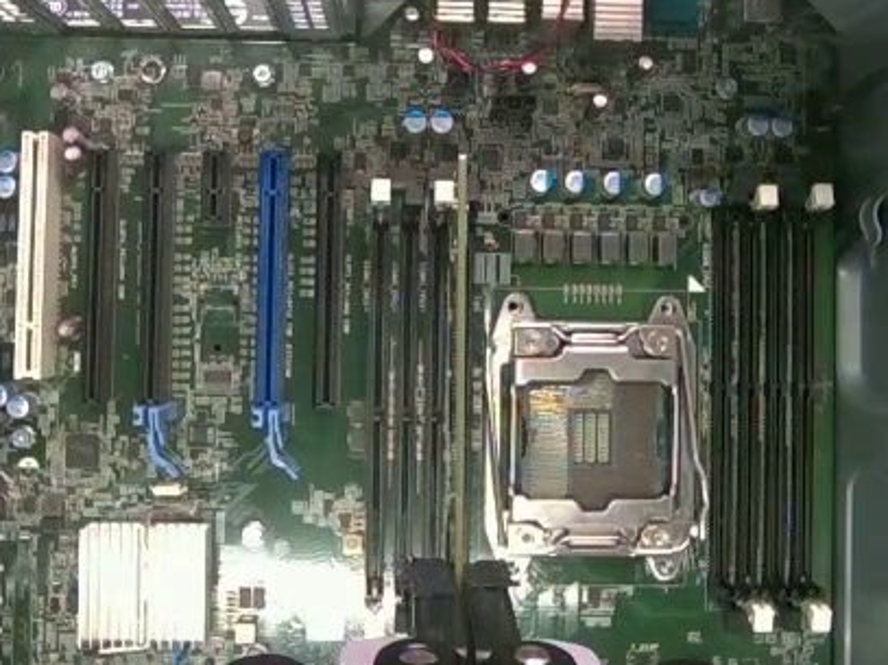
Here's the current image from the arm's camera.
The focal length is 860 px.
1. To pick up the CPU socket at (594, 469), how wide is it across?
0.077 meters.
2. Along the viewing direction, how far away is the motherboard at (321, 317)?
0.309 meters.
